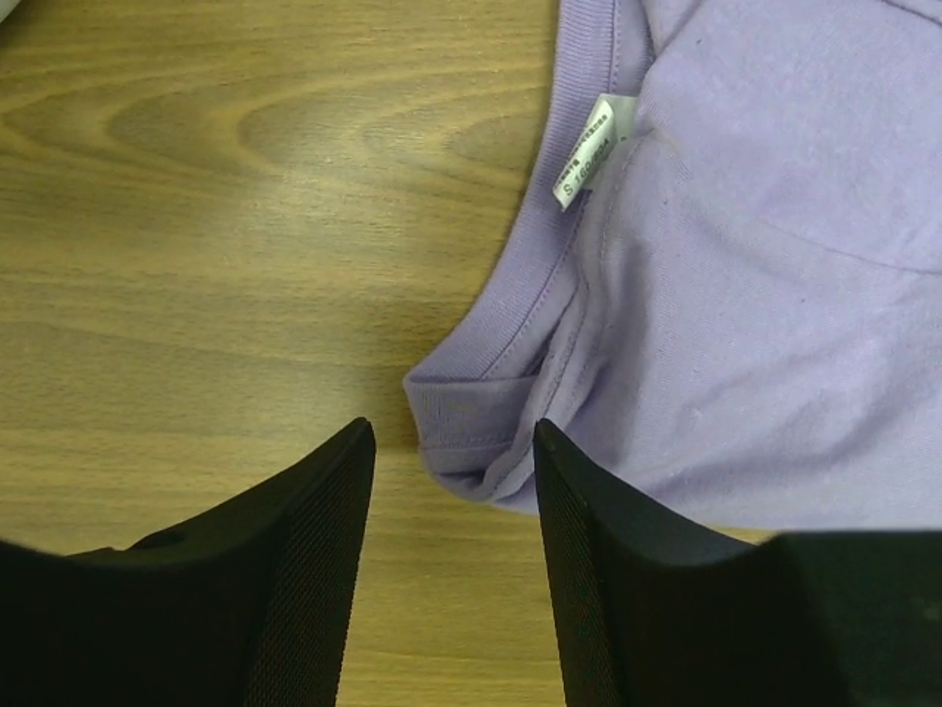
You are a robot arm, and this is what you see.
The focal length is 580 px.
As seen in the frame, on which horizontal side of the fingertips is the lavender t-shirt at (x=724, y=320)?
right
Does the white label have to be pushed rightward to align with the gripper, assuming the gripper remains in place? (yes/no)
no
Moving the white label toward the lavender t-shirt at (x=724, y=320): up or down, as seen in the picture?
down
